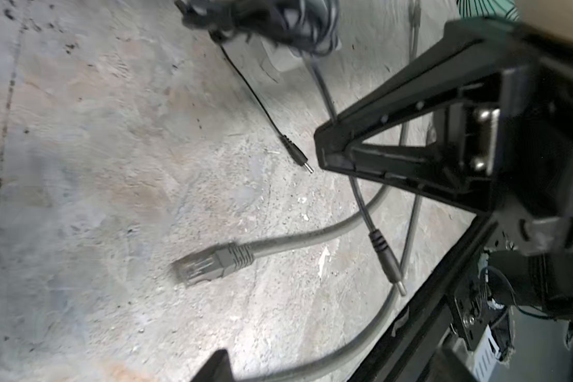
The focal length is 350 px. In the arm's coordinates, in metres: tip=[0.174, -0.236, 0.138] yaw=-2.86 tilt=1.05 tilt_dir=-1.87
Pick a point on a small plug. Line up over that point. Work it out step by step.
Small plug: at (299, 162)
Where the gripper would land: (155, 334)
Offset right in the picture ≈ 0.090 m
Offset up in the picture ≈ 0.109 m
Picture right, in the arm's axes = (cos(yaw), sin(yaw)) = (cos(-2.86), sin(-2.86)) = (-0.961, -0.278)
Picture up, in the arm's axes = (-sin(yaw), cos(yaw)) = (0.278, -0.961)
Move = offset right × picture right + offset up × picture up = 0.090 × (-0.961, -0.278) + 0.109 × (0.278, -0.961) = (-0.056, -0.130) m
New position = tip + move = (0.174, -0.236) + (-0.056, -0.130) = (0.118, -0.366) m
Distance to move = √((-0.056)² + (-0.130)²) = 0.142 m
Lined up before the move (within 0.02 m)? 0.142 ≥ 0.02, so no
